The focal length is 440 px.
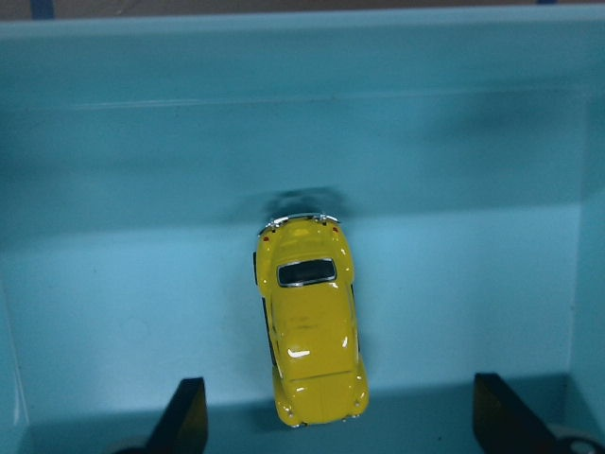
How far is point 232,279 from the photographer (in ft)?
0.74

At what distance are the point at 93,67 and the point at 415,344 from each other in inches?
7.74

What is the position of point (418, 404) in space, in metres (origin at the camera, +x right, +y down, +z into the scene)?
(0.062, 0.097, 0.241)

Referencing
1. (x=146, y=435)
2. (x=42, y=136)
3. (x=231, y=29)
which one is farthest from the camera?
(x=146, y=435)

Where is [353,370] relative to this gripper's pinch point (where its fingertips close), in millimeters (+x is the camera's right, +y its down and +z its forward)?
(10, 8, 40)

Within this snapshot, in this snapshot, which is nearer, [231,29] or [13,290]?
[231,29]

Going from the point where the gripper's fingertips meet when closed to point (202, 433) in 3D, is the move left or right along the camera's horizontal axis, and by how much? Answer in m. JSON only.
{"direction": "left", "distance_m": 0.044}

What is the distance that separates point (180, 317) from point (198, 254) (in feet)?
0.11

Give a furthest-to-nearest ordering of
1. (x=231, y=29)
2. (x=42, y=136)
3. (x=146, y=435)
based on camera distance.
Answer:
(x=146, y=435), (x=42, y=136), (x=231, y=29)

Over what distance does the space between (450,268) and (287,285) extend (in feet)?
0.30

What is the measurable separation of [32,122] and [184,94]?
7.5 cm

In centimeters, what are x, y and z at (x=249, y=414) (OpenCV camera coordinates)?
(-3.0, 10.1, 23.7)

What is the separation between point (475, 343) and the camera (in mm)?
238

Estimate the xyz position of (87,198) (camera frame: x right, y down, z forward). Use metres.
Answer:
(-0.105, -0.014, 0.213)

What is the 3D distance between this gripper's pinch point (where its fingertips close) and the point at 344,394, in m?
0.05

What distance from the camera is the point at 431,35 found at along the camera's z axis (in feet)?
0.46

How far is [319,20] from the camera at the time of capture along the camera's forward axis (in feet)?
0.41

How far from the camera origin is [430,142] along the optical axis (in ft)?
0.71

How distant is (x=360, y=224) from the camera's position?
0.22 m

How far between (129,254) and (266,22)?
0.464ft

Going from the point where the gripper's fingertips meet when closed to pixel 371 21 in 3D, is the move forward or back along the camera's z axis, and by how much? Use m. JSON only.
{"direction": "back", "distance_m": 0.034}

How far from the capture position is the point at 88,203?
21.3 centimetres

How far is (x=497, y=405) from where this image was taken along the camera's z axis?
126 millimetres

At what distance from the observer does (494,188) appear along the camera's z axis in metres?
0.22

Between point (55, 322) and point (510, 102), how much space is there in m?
0.25

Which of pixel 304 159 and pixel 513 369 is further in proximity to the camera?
pixel 513 369

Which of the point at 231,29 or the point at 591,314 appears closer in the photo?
the point at 231,29
